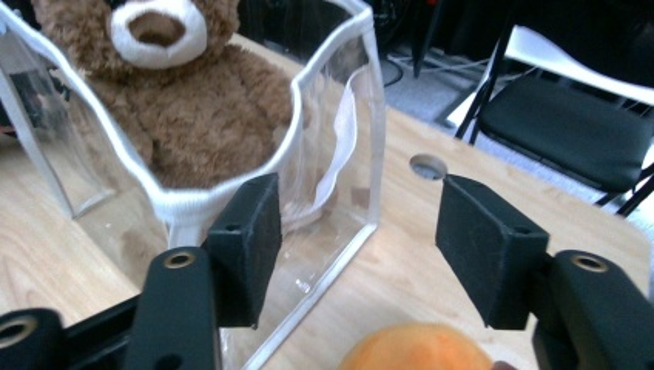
* **distance from camera to pixel 173,67 (mm):** 254
* **pixel 617,65 z distance from camera (mm):** 625
* **pixel 591,20 z-depth (mm):** 602
* **distance pixel 415,225 to pixel 591,20 (mm):** 565
* **range pixel 173,67 to pixel 434,125 (mm):** 1467
* **pixel 235,110 z distance from camera (mm):** 288
